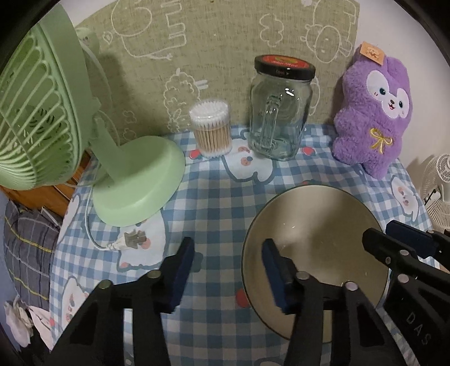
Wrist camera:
(1) What's the 3D distance the tablecloth at (219, 197) to the plate at (315, 253)? Roughly is fine.
Solution: 5 in
(2) The cotton swab tub at (212, 126) — how wide is it in reality? Roughly is fine.
Solution: 2 in
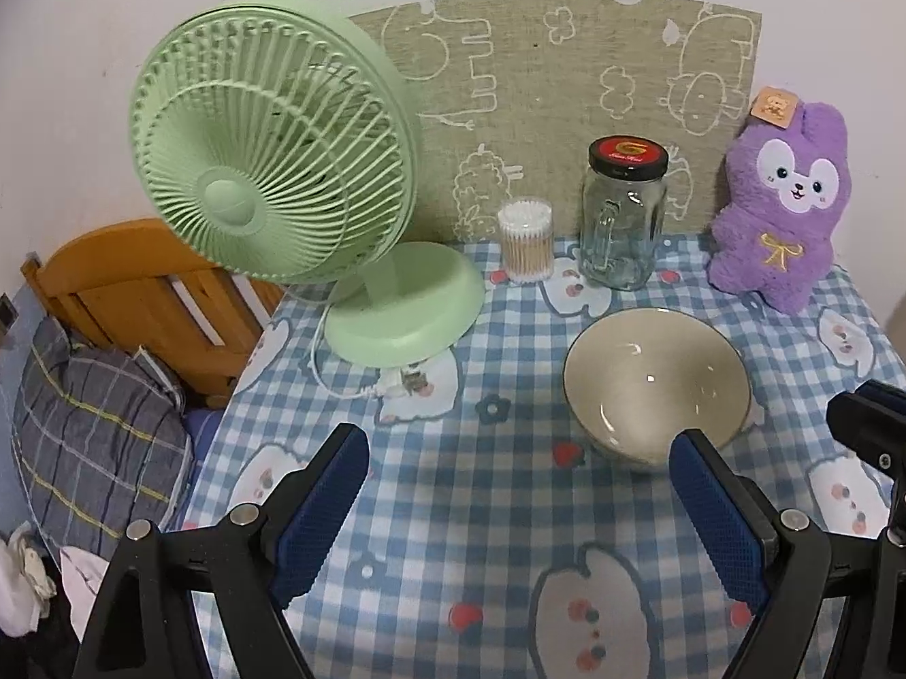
(3) What's the 3D distance the blue checked tablecloth at (484, 493) to the green desk fan at (274, 172)? Roughly is fine.
Solution: 10 in
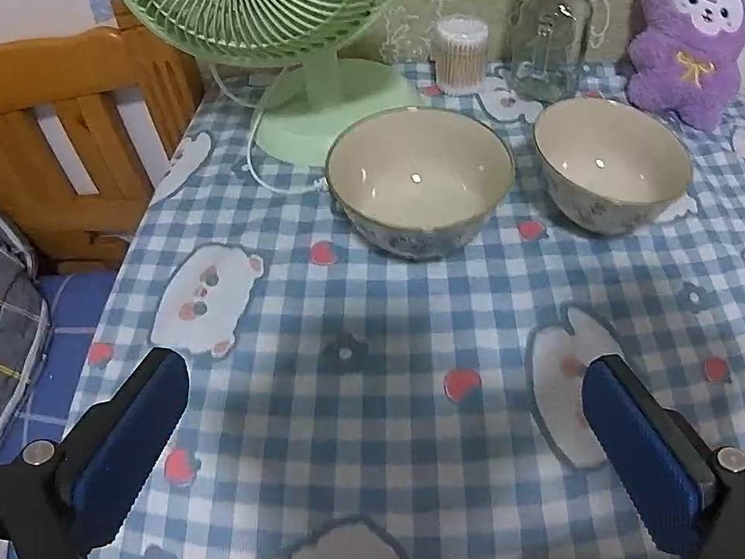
(4) What's the 3D distance the purple plush at (691, 32) to the cotton swab tub at (461, 54)? Roughly is fine.
Solution: 10 in
